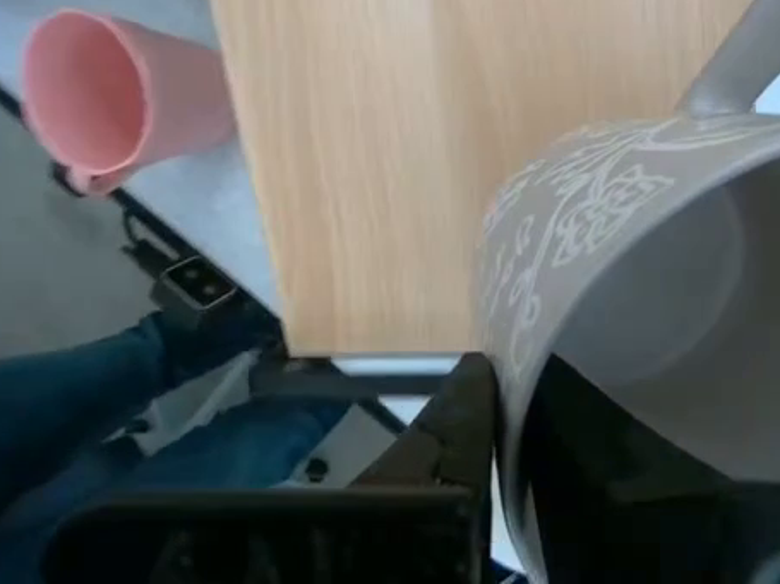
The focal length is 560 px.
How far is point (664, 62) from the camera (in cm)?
18.6
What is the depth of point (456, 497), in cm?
3.5
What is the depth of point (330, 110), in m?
0.224
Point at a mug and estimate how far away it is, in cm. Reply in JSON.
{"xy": [126, 84], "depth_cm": 35.5}
